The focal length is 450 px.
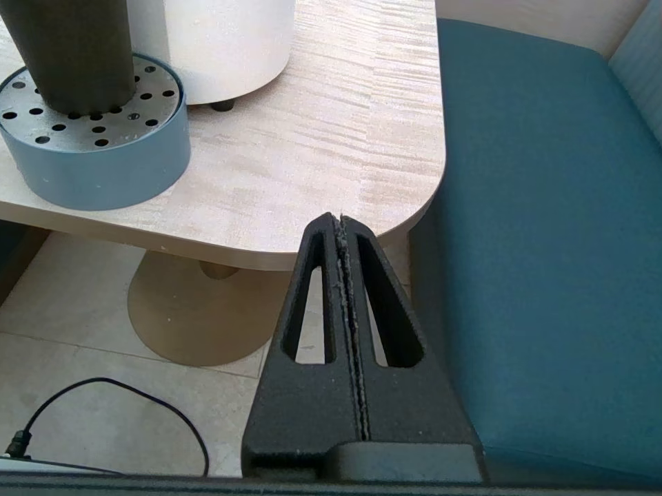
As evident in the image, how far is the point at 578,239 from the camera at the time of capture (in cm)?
77.5

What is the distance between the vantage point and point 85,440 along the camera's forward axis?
0.830m

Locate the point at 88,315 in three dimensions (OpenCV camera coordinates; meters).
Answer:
(-0.564, 0.157, 0.987)

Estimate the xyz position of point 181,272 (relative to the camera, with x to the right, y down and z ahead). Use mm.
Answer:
(-375, 62, 1087)

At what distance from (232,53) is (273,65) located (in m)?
0.049

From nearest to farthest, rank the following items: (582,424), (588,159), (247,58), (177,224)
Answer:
(177,224)
(247,58)
(582,424)
(588,159)

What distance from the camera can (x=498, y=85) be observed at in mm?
1054

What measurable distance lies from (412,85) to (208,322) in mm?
754

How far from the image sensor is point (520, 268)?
2.347ft

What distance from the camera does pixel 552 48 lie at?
1208 mm

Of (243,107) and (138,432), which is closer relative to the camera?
(243,107)

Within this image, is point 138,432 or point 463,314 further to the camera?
point 138,432

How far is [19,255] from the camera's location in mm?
968

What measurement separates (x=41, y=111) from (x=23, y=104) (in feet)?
0.041

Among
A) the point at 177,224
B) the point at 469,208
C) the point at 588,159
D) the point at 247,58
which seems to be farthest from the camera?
the point at 588,159

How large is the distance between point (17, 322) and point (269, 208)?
942 millimetres

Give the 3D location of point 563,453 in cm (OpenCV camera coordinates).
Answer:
(28.8, 25.6, 57.0)

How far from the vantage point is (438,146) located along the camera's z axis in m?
0.391

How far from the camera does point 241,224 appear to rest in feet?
0.985

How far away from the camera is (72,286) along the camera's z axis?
102.5cm

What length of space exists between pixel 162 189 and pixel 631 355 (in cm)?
66.6

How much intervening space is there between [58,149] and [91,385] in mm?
811

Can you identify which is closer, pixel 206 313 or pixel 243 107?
pixel 243 107
